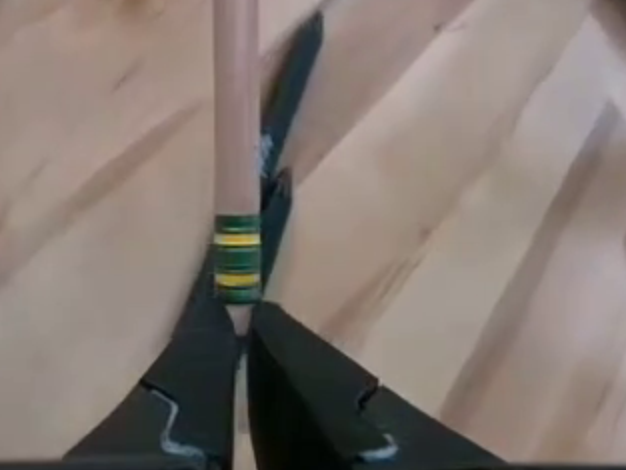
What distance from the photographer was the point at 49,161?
160 millimetres

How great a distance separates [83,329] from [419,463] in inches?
4.51

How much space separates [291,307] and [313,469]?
0.420 ft

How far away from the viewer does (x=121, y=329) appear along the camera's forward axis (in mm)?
160

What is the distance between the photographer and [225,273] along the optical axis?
105mm

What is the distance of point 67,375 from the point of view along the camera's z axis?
0.487ft

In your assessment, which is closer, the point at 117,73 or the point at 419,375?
the point at 117,73

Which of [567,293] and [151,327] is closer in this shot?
[151,327]

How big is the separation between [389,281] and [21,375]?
12.6 centimetres

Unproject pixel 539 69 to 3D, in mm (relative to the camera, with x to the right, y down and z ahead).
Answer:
(105, -80, 332)

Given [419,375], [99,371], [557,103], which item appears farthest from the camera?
[557,103]

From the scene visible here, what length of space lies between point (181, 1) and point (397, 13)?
10.5 cm

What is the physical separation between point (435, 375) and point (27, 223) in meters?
0.143

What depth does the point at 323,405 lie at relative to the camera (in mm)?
71

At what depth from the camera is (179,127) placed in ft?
0.621

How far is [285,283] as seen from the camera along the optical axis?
19.8 cm

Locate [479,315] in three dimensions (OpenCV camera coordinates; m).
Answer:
(0.059, 0.029, 0.251)

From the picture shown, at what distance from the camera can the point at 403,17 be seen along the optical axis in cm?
27.7

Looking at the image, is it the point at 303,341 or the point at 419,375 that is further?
the point at 419,375

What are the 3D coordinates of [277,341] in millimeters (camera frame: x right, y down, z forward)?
(-5, 14, 88)

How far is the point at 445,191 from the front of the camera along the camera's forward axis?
0.259m

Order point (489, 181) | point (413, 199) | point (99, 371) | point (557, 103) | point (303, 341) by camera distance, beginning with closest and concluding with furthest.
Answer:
1. point (303, 341)
2. point (99, 371)
3. point (413, 199)
4. point (489, 181)
5. point (557, 103)
